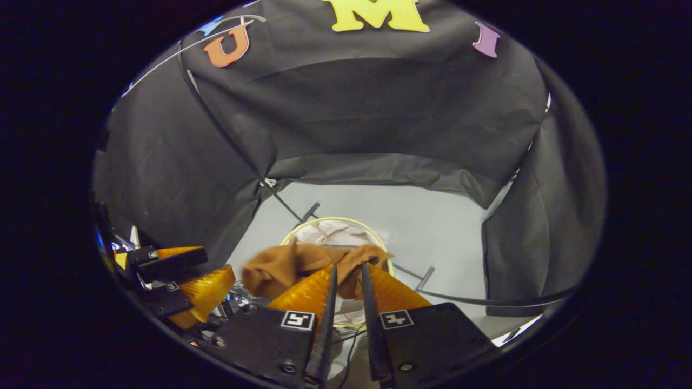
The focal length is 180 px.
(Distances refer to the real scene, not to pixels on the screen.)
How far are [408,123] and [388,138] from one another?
14.3 cm

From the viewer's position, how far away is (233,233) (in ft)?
3.67

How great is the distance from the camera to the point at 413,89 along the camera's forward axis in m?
0.53

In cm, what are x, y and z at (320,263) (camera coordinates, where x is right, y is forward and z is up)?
(-2.6, 15.8, -7.2)

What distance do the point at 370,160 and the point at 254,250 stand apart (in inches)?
40.16

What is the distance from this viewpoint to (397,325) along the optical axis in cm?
5.7

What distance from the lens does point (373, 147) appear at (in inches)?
35.07

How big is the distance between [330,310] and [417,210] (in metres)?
1.05

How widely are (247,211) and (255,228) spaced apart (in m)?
0.18

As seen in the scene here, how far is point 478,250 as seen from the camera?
793 millimetres

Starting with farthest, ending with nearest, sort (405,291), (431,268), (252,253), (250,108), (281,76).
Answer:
(252,253), (431,268), (250,108), (281,76), (405,291)

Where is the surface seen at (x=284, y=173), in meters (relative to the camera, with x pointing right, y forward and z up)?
(-0.420, 1.103, 0.189)

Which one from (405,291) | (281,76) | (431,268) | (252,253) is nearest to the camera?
(405,291)

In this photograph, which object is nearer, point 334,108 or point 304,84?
point 304,84

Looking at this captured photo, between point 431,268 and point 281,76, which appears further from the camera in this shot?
point 431,268

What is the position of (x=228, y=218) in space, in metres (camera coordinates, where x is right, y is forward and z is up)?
(-0.933, 1.135, -0.174)

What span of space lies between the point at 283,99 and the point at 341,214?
814mm

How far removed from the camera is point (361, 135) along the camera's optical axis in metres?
0.81

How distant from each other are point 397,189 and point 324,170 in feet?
1.67

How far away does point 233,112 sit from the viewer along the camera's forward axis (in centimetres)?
65.3

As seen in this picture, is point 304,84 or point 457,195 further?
point 457,195

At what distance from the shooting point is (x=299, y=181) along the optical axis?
1.20 m

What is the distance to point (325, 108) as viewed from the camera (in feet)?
2.20
